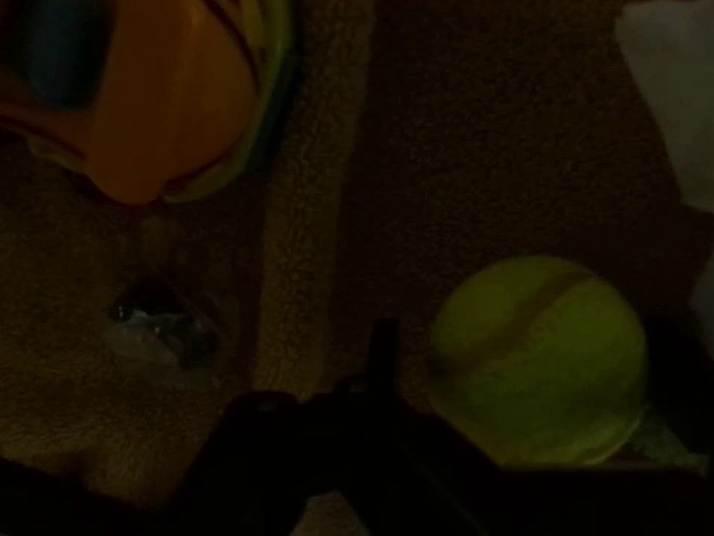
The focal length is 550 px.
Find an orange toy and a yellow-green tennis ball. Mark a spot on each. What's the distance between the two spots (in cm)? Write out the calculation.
Orange toy: pixel (172, 97), depth ≈ 11.5 cm
Yellow-green tennis ball: pixel (537, 357), depth ≈ 13.2 cm
Offset across the image ≈ 9.9 cm
Depth offset = 13.2 - 11.5 = 1.7 cm
Distance = sqrt(offset across the image^2 + depth offset^2) = sqrt(9.9^2 + 1.7^2) = 10.0 cm
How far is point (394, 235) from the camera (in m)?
0.17
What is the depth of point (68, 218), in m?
0.18
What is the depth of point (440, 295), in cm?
18.0
